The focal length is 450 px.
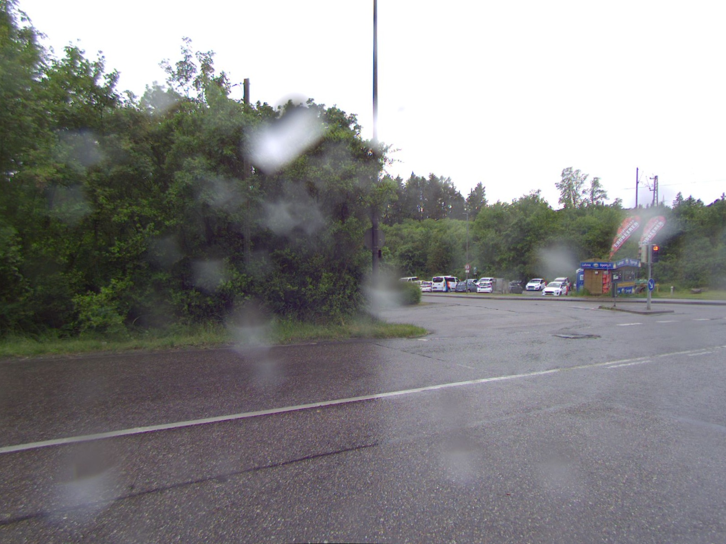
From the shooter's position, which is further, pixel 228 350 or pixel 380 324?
pixel 380 324

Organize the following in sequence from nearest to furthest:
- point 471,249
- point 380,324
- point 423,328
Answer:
1. point 380,324
2. point 423,328
3. point 471,249

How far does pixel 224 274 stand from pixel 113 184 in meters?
3.01

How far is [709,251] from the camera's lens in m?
52.7

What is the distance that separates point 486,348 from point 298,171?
18.4 feet

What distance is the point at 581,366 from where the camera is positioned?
757cm

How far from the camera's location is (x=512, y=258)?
2607 inches

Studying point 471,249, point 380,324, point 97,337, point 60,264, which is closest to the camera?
point 97,337

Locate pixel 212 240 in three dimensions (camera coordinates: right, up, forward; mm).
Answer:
(-3729, 740, 10835)

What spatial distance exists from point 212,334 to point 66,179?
417cm

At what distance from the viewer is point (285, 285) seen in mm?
10895

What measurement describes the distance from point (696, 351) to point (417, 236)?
225 ft

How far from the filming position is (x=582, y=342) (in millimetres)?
10463

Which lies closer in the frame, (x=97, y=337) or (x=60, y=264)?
(x=97, y=337)

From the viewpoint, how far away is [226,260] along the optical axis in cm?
1075

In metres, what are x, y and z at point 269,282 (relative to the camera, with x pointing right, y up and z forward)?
(-2.30, -0.24, 10.80)

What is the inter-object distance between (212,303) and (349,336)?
3764 millimetres

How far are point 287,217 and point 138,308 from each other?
15.2 feet

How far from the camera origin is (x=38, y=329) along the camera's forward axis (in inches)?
345

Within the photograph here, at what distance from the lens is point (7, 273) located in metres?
8.06

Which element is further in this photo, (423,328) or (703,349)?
(423,328)

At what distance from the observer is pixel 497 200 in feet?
260

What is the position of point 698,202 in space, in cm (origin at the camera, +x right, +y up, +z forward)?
(4447, 882, 6197)
